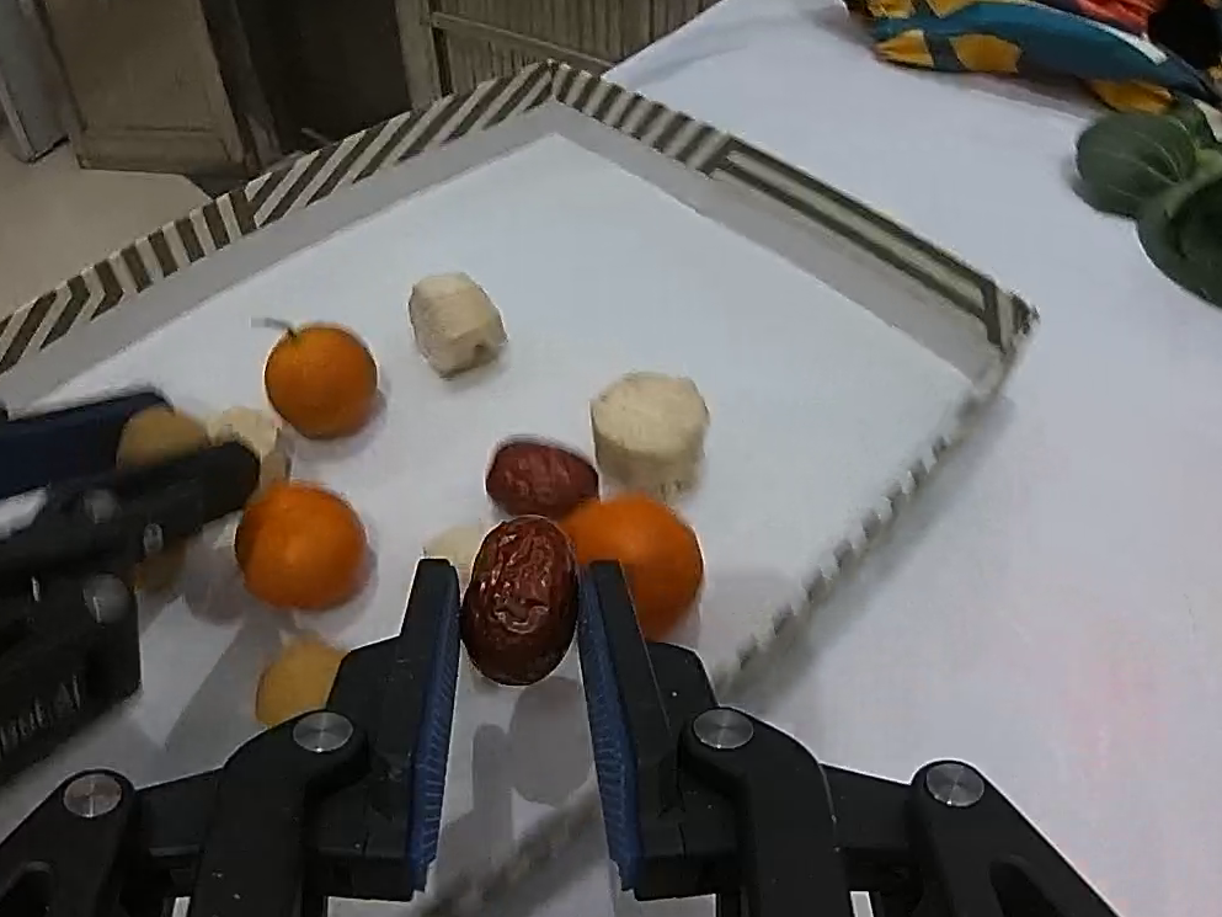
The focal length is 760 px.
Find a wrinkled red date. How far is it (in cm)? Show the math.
Location: (522, 600)
Endpoints: (519, 518), (519, 684)
Span in the image = 684 − 518 = 166 px
Real span ≈ 2.8 cm
Distance = focal length × real span / span in the image = 760 × 2.8 / 166 = 12.8 cm
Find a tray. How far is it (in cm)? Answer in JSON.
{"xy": [624, 234], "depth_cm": 27.3}
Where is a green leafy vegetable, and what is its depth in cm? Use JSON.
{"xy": [1130, 161], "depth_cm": 25.7}
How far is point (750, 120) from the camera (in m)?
0.335
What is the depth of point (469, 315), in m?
0.218
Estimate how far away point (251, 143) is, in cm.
187.8
